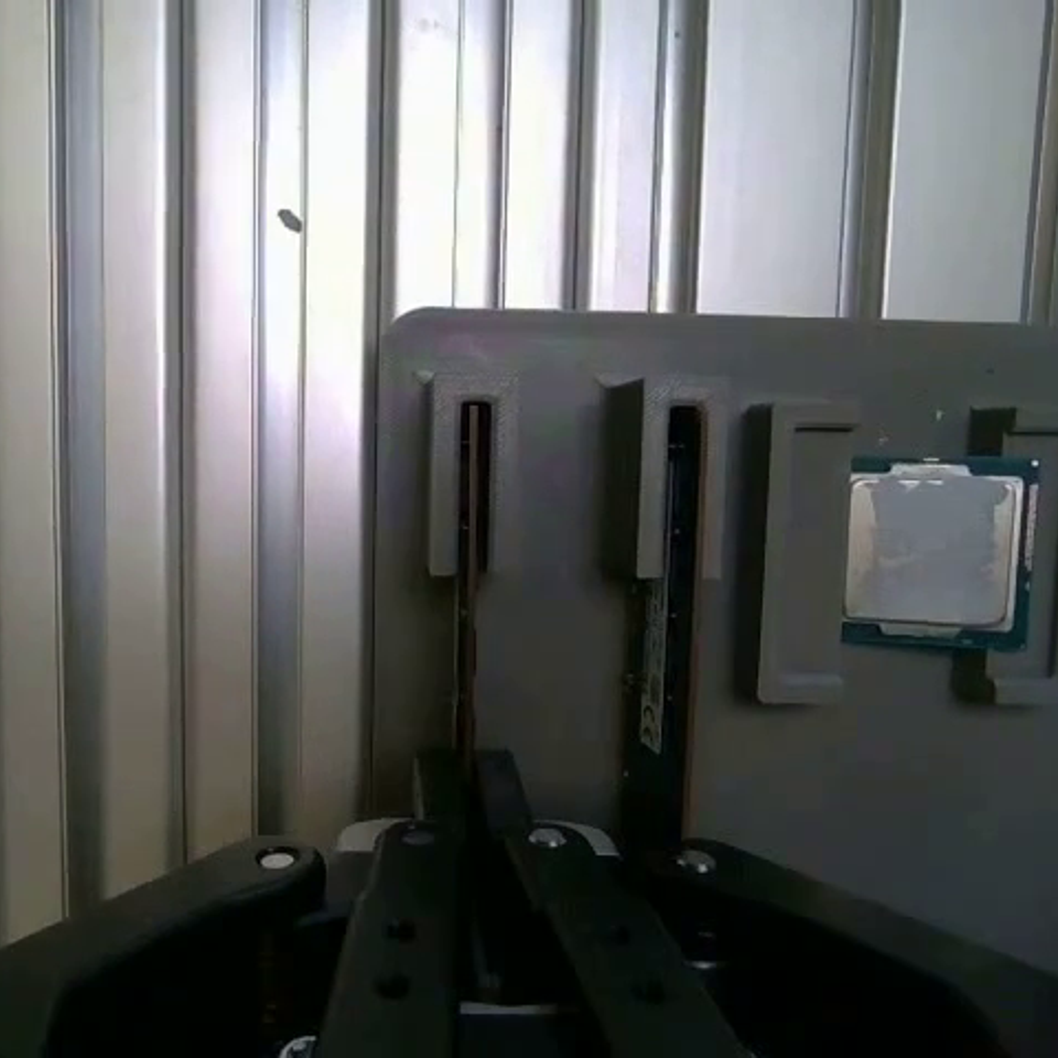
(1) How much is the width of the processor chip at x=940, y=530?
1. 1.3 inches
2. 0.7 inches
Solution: 1
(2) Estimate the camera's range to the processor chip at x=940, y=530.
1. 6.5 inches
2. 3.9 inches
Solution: 1
